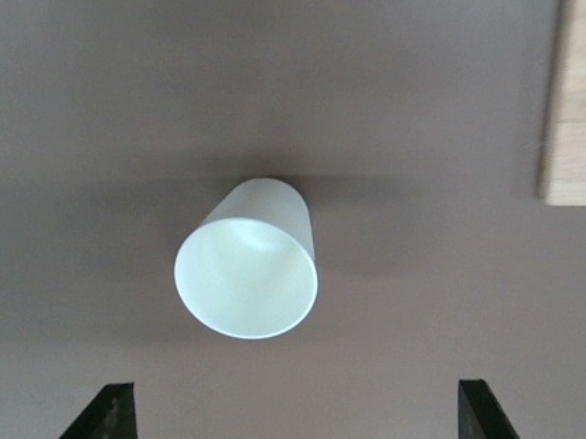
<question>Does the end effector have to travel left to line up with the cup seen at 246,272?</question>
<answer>Yes.</answer>
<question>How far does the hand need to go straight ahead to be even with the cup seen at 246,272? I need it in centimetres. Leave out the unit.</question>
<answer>19.2</answer>
